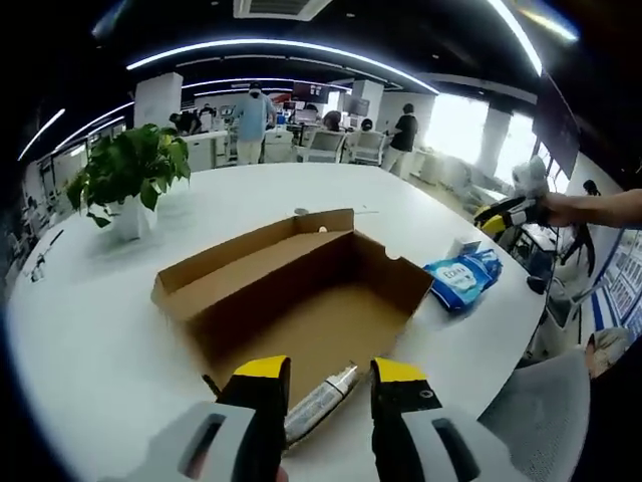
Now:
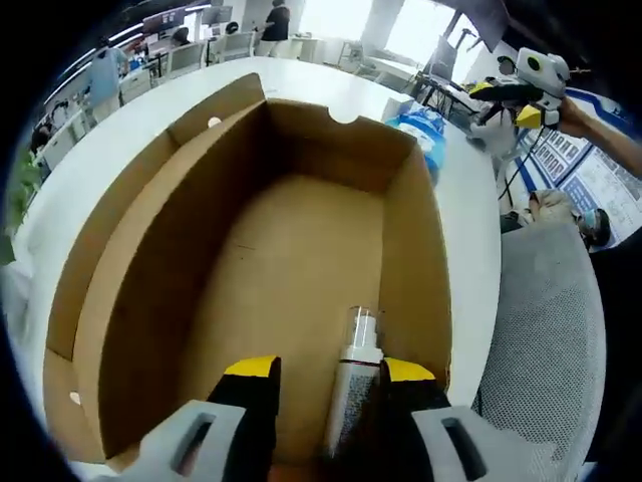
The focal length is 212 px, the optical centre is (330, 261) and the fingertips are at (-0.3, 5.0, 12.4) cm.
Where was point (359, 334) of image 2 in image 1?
[343, 375]
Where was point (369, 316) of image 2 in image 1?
[354, 370]
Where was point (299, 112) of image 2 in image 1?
[369, 245]
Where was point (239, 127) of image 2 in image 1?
[332, 244]
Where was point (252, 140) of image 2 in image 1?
[338, 253]
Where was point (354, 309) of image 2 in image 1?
[349, 365]
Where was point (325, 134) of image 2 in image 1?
[380, 263]
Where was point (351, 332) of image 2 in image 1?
[340, 372]
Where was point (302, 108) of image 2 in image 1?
[371, 243]
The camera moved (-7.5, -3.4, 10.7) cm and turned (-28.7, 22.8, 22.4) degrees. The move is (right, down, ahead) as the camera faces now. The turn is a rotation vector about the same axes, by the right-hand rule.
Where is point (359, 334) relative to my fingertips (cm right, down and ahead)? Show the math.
Match in image 1: (343, 375)
Lens distortion: too large to triangulate
Estimated depth ≈ 13.8 cm
Right of the camera ≈ 2.0 cm
Down from the camera ≈ 5.0 cm
Offset = (right, down, depth) - fingertips = (2.0, 5.0, 13.8) - (-0.3, 5.0, 12.4) = (2.3, 0.0, 1.4) cm
Is that point where the fingertips would close? maybe
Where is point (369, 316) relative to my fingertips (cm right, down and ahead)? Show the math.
Match in image 1: (354, 370)
Lens distortion: too large to triangulate
Estimated depth ≈ 14.8 cm
Right of the camera ≈ 2.8 cm
Down from the camera ≈ 4.0 cm
Offset = (right, down, depth) - fingertips = (2.8, 4.0, 14.8) - (-0.3, 5.0, 12.4) = (3.1, -1.0, 2.4) cm
Is that point where the fingertips would close? no
